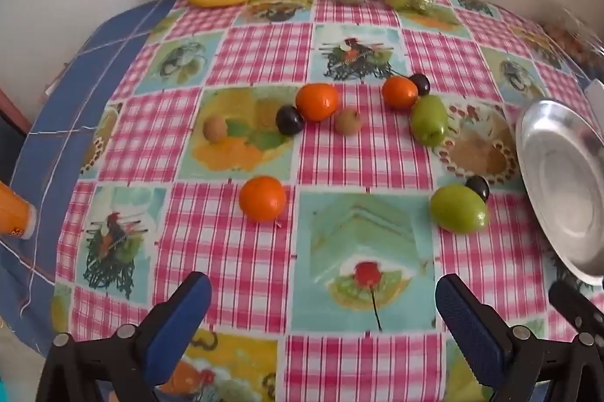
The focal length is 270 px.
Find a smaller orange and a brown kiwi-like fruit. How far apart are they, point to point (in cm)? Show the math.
Smaller orange: pixel (400, 94), depth ≈ 23.5 cm
Brown kiwi-like fruit: pixel (349, 122), depth ≈ 23.0 cm
Difference across the image ≈ 5.9 cm
Depth difference = 23.5 - 23.0 = 0.5 cm
Total distance = sqrt(difference across the image^2 + depth difference^2) = sqrt(5.9^2 + 0.5^2) = 5.9 cm
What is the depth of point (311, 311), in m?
0.188
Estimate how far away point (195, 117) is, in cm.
26.0
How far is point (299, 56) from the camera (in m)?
0.291
